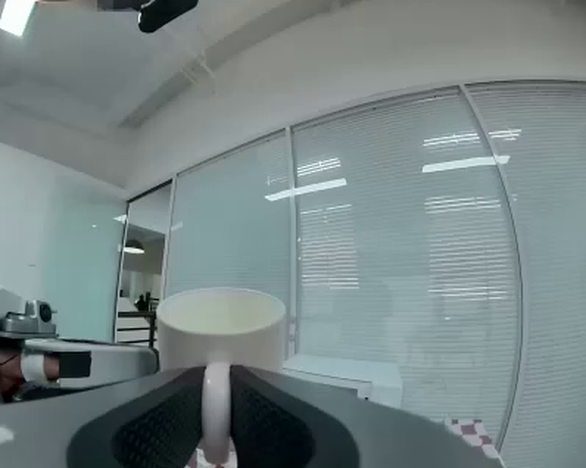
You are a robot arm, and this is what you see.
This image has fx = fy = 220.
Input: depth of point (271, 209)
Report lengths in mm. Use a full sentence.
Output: Point (271, 209) appears at a camera distance of 1529 millimeters.
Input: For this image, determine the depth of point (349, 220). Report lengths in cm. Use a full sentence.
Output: Measured from the camera, point (349, 220) is 133.3 centimeters away.
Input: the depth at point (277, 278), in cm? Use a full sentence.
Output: In camera coordinates, point (277, 278) has a depth of 137.4 centimeters.
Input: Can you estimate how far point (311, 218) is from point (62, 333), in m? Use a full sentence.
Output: Going straight from point (62, 333) to point (311, 218) covers 2.810 meters.
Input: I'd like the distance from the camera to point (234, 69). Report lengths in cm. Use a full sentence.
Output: Point (234, 69) has a depth from the camera of 214.9 centimeters.
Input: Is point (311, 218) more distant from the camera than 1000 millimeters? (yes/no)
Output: yes
